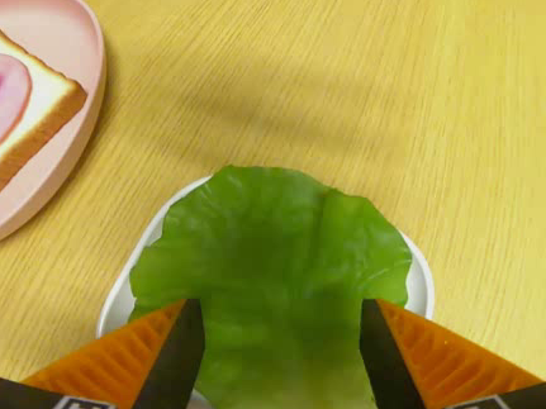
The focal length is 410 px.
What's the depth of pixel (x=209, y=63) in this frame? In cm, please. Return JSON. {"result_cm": 23.3}
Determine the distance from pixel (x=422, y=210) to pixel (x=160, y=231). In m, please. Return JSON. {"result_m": 0.129}
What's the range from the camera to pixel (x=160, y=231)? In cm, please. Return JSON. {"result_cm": 18.9}
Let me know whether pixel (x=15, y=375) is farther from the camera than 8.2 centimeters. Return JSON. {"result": true}
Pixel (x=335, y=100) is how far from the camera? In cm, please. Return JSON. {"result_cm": 22.6}
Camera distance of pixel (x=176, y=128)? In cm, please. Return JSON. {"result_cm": 21.7}
